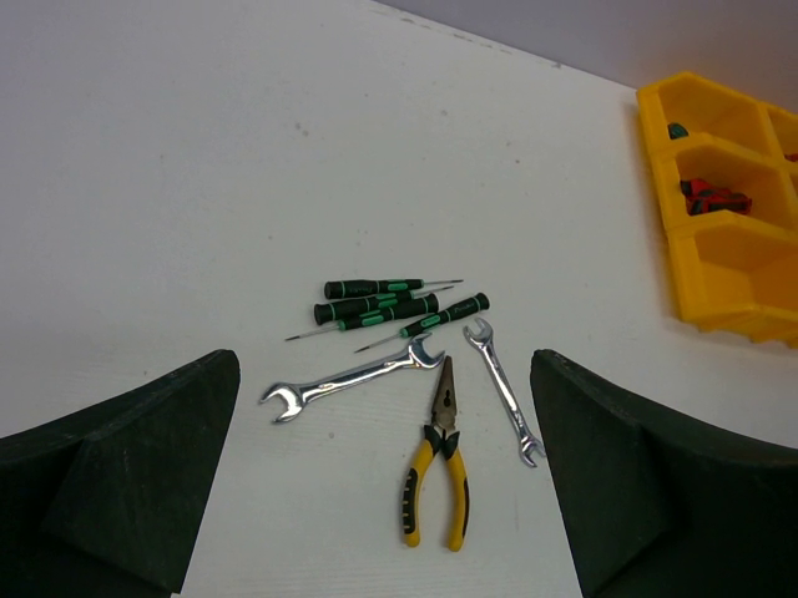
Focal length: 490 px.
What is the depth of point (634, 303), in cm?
57.2
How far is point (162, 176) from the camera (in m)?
0.437
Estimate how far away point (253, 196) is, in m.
0.459
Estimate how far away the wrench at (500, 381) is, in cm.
46.3
